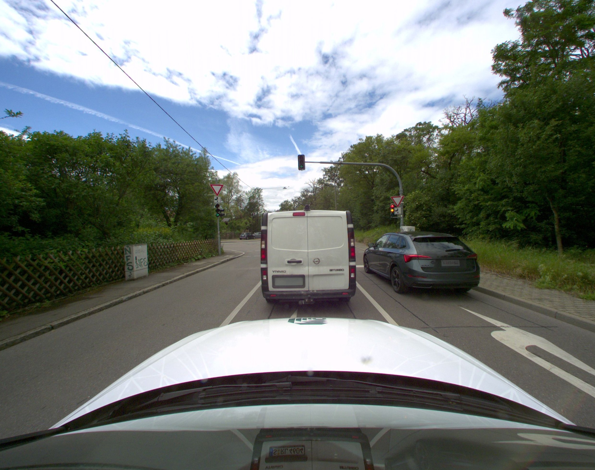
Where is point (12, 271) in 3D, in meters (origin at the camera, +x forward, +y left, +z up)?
(4.87, 5.72, -0.71)

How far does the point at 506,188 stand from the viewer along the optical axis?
1099 centimetres

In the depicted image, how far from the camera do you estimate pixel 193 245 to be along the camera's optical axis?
13835mm

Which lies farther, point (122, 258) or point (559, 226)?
point (559, 226)

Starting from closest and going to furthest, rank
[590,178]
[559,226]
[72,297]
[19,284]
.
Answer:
1. [19,284]
2. [72,297]
3. [590,178]
4. [559,226]

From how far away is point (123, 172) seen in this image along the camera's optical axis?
7386mm

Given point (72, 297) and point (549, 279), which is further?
point (72, 297)

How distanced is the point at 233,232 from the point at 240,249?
25.9m

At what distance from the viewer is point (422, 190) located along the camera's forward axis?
21509 millimetres

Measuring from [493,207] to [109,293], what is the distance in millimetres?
15792

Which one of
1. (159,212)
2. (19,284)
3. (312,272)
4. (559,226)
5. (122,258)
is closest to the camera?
(312,272)

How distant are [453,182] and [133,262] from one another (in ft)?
64.9

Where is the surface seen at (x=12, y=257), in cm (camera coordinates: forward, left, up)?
(537, 633, -48)

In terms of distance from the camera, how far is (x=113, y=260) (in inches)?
285

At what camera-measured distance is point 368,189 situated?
32.0m

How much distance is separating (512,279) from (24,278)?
11380mm

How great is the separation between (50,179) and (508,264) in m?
12.5

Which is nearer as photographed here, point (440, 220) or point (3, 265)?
point (3, 265)

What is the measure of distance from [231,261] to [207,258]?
1.75 metres

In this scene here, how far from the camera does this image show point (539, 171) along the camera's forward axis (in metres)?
9.74

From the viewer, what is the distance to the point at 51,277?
5523 mm

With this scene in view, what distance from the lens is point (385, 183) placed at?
22.7m

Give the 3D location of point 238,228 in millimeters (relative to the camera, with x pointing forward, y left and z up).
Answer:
(52525, 13259, 1552)
